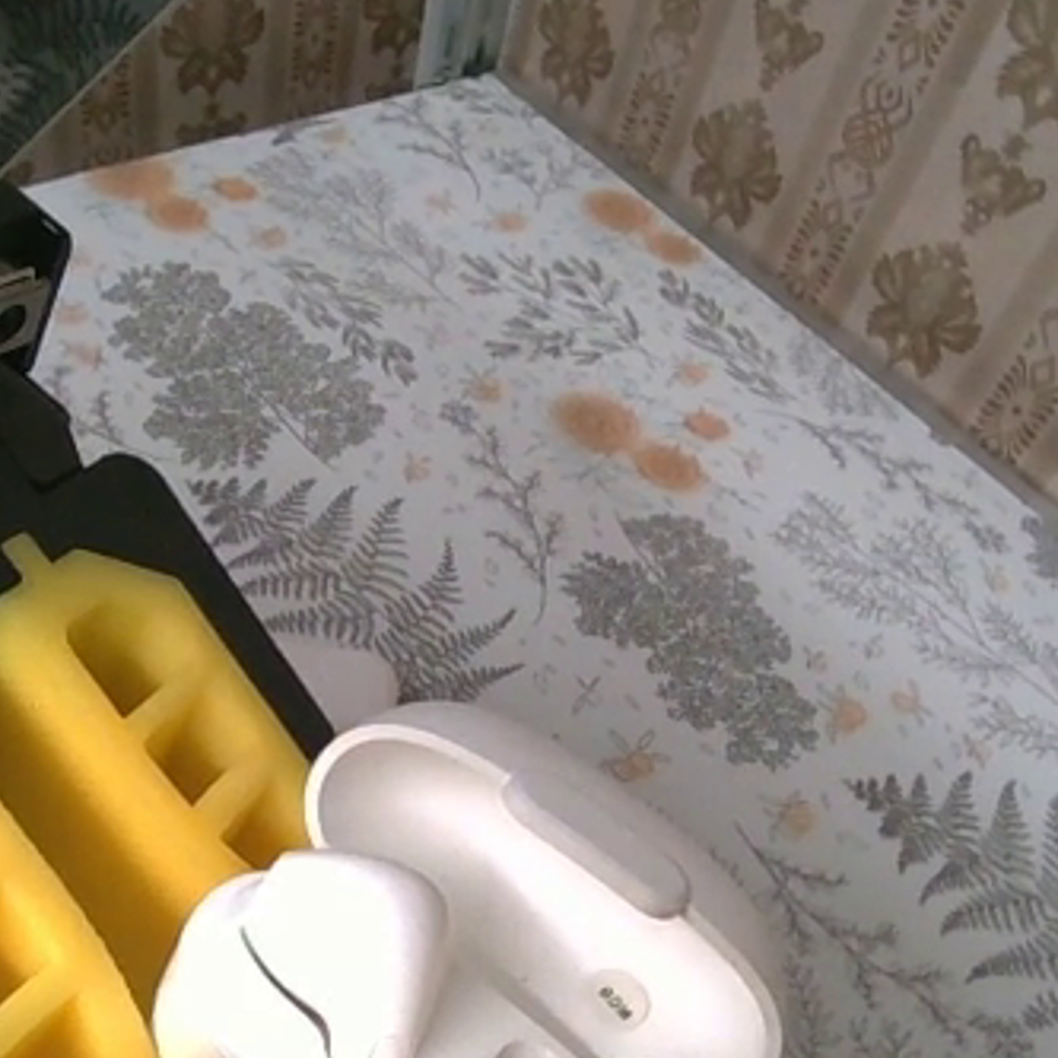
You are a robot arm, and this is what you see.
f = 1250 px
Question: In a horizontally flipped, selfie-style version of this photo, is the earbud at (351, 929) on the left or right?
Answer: Right.

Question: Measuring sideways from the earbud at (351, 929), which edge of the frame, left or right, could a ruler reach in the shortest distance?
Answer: Left.

